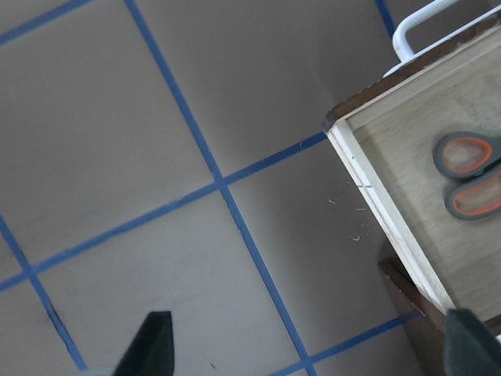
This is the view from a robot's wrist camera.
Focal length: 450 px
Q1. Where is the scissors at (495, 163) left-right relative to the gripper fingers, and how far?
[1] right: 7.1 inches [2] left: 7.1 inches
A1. [1] right: 7.1 inches

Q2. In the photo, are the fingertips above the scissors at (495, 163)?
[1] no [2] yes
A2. [1] no

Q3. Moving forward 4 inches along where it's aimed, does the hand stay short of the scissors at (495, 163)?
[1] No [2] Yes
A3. [2] Yes

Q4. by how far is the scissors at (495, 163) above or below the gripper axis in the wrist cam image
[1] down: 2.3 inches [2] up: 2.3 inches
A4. [2] up: 2.3 inches

